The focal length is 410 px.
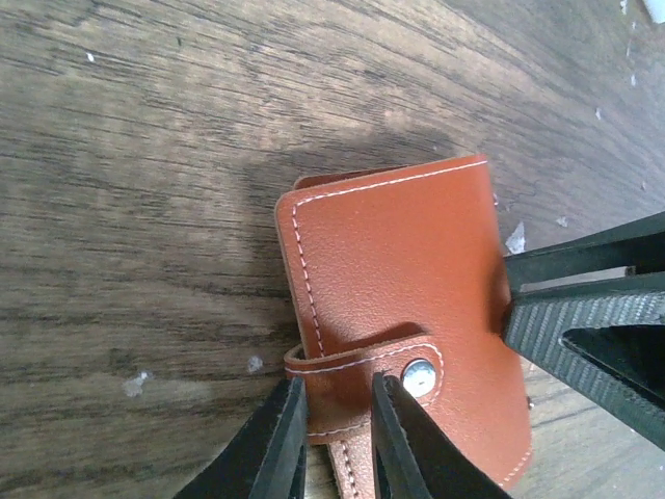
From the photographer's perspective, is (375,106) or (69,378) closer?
(69,378)

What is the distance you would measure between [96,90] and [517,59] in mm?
164

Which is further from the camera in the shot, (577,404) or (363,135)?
(577,404)

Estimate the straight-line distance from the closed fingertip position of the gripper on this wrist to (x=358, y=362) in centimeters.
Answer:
1.0

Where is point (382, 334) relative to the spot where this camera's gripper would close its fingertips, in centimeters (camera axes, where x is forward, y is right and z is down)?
(0.7, 1.1, -1.4)

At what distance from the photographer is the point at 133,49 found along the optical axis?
0.083 meters

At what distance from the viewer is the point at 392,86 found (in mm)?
127

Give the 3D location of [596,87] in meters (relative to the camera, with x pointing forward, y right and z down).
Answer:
(0.221, 0.143, -0.091)

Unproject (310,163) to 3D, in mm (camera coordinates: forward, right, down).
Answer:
(109, -7, -24)

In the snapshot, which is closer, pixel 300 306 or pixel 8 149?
pixel 8 149

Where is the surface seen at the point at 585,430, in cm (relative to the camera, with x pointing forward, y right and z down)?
(20.5, 12.6, 9.0)

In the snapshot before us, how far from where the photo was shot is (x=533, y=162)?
17.8 cm

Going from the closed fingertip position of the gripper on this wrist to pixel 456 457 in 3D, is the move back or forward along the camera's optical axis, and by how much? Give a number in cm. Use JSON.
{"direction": "back", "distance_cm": 3.7}

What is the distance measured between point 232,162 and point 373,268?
42 mm

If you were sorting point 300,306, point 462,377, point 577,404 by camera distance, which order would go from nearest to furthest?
point 300,306 < point 462,377 < point 577,404

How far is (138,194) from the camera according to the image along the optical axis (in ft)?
0.274

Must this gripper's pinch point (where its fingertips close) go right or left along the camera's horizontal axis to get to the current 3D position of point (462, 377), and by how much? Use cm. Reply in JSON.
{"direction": "right", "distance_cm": 3.5}

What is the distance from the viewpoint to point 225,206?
0.310 ft

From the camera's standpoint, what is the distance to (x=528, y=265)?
141 mm

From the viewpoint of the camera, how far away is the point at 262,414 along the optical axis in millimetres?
74

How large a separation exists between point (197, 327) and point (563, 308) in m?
0.096

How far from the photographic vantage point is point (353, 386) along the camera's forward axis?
0.095 m

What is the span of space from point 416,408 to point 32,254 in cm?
7.5

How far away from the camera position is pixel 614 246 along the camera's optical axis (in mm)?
136

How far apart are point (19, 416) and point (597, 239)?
0.544 ft

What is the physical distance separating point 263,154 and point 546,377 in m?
0.160

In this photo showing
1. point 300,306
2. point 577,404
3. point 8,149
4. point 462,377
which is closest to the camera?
point 8,149
